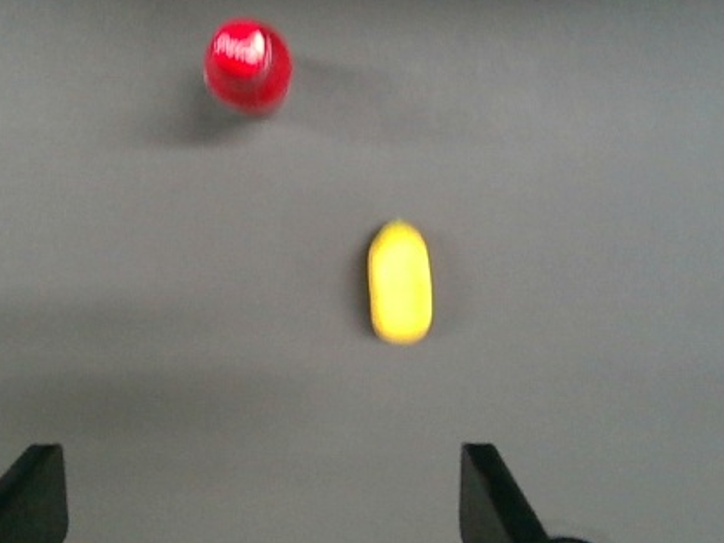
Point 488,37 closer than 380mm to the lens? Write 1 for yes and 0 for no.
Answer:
0
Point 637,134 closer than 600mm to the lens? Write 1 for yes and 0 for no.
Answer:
1
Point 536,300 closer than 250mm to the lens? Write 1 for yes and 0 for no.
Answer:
0
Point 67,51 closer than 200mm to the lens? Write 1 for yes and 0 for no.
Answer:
0
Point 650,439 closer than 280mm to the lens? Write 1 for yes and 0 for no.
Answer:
0
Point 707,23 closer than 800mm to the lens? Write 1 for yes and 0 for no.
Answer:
1
